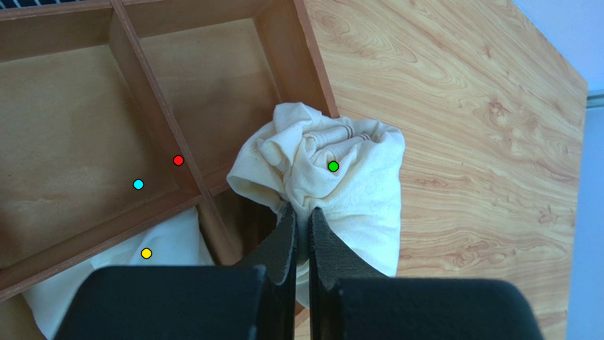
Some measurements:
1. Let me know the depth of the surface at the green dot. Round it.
13 centimetres
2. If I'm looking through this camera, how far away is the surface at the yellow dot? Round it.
13 centimetres
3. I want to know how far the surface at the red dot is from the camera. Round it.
15 centimetres
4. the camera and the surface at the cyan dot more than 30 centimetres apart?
No
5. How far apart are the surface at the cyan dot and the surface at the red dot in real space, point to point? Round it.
3 centimetres
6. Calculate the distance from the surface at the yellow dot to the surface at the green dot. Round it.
9 centimetres
